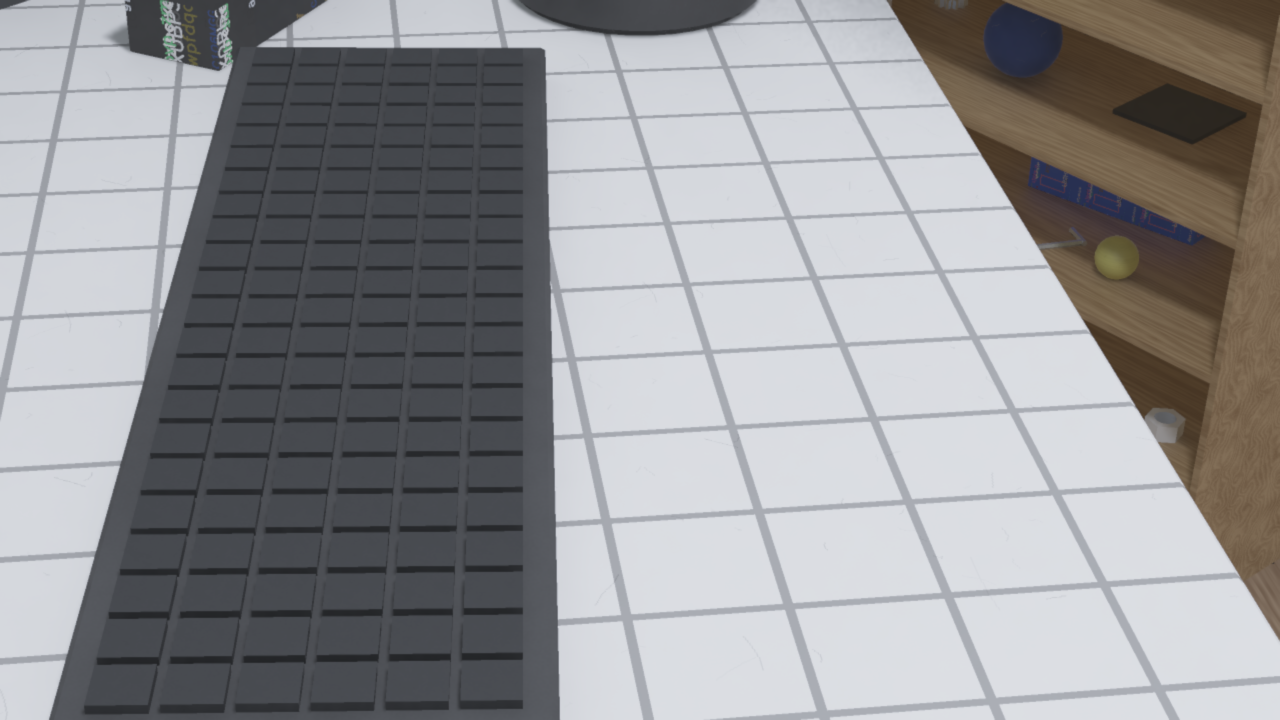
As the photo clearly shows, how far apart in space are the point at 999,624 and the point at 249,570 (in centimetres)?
21.1

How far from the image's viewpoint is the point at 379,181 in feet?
2.622

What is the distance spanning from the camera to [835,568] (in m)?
0.632

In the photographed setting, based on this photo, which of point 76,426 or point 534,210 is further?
point 534,210

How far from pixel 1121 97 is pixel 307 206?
4.499 ft

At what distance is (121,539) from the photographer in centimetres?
61.3

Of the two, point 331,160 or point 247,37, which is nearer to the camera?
point 331,160

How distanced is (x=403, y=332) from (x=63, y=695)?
193 mm

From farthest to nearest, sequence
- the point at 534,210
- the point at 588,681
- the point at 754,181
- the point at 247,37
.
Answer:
the point at 247,37 > the point at 754,181 > the point at 534,210 > the point at 588,681

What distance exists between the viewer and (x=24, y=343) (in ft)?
2.391

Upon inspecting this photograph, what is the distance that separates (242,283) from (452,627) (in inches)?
7.83

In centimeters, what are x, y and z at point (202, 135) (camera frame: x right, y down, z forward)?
(-17.5, -9.0, 86.7)

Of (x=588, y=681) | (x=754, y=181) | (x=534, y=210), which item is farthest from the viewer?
(x=754, y=181)

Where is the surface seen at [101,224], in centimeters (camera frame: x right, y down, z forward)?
(-19.9, -5.0, 80.2)

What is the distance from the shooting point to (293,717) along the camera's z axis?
1.805ft

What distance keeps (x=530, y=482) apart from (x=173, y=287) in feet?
0.553

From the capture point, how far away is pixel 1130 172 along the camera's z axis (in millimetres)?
1881

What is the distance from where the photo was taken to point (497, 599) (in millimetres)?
588

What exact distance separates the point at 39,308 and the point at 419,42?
0.261m

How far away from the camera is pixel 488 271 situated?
2.438ft

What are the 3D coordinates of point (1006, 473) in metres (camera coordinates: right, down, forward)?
(0.114, 0.035, 0.676)

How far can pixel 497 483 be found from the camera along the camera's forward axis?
63.5 centimetres
